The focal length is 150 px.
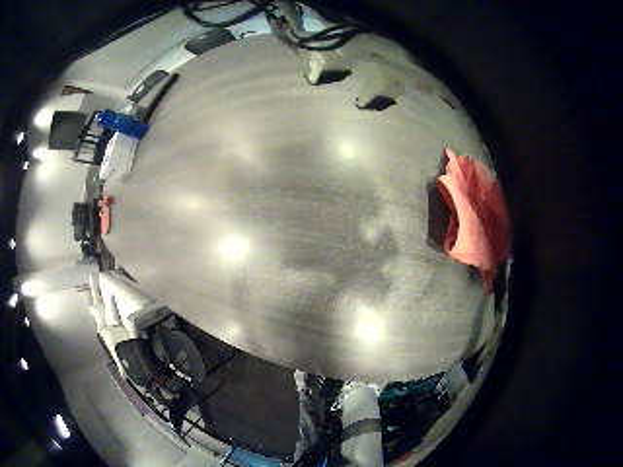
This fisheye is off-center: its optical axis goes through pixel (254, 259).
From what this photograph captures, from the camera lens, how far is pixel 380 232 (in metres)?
0.162

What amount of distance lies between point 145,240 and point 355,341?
1.831 feet

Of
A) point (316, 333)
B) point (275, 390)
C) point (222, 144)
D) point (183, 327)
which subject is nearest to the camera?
point (316, 333)

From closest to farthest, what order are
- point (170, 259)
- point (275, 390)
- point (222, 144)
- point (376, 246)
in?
point (376, 246), point (222, 144), point (170, 259), point (275, 390)

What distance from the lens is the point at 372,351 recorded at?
17.3 centimetres

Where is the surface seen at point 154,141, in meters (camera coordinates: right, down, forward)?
(-0.333, -0.401, 0.340)

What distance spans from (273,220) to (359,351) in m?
0.263

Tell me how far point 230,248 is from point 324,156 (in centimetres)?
21.6

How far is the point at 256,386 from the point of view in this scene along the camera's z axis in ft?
4.019

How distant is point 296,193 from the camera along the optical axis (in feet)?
0.667

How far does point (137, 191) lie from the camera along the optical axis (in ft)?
1.258

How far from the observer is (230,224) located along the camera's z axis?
0.827 feet

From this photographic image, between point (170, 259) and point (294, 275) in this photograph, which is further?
point (170, 259)

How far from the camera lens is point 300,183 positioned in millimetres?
199

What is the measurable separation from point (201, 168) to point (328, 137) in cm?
24.8

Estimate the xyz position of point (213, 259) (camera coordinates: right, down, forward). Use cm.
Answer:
(-7.7, 0.1, 27.5)

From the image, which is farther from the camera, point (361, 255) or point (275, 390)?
point (275, 390)

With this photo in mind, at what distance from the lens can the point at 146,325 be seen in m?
0.948

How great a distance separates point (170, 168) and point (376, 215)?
451mm

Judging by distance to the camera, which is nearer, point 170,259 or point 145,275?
point 170,259

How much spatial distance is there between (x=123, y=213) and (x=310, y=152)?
2.144 feet

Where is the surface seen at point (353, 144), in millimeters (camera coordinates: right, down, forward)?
(154, -177, 157)

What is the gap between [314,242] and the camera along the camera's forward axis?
0.660 feet
